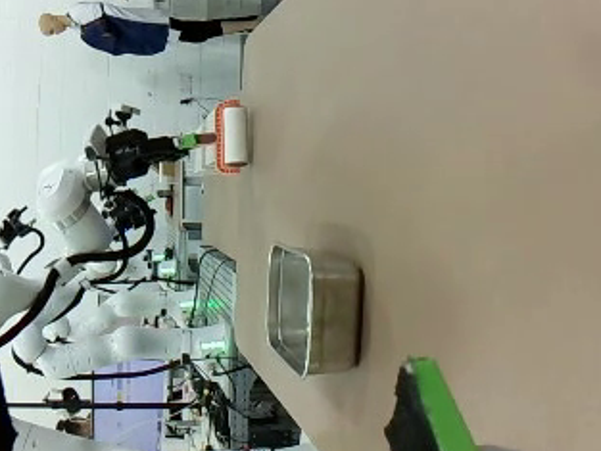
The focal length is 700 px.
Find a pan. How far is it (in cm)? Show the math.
Location: (315, 309)
Edge pixels: (315, 250), (315, 375)
Size in the image = 375 − 250 = 125 px
Physical size ≈ 12.3 cm
Depth = focal length × physical size / size in the image = 700 × 12.3 / 125 = 68.9 cm
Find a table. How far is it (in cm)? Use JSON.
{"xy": [594, 108], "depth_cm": 33.6}
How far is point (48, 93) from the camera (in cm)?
460.2
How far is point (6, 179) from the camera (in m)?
4.504
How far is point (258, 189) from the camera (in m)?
1.150
